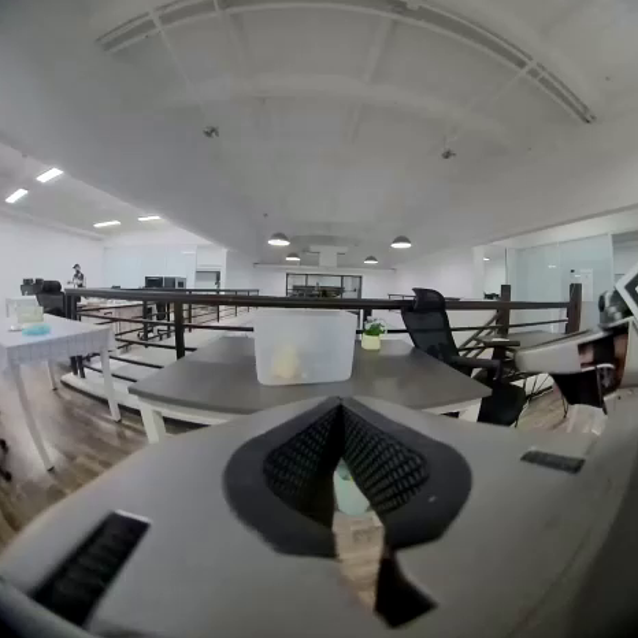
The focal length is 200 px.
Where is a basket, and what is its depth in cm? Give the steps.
Position in the image: (303, 344)
Edges: (253, 347), (353, 347)
Span in the image = 353 − 253 = 100 px
Real span ≈ 33.3 cm
Depth = focal length × real span / span in the image = 200 × 33.3 / 100 = 66.6 cm
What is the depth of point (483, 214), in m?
3.264
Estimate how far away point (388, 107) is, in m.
2.102
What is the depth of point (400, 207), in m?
4.589
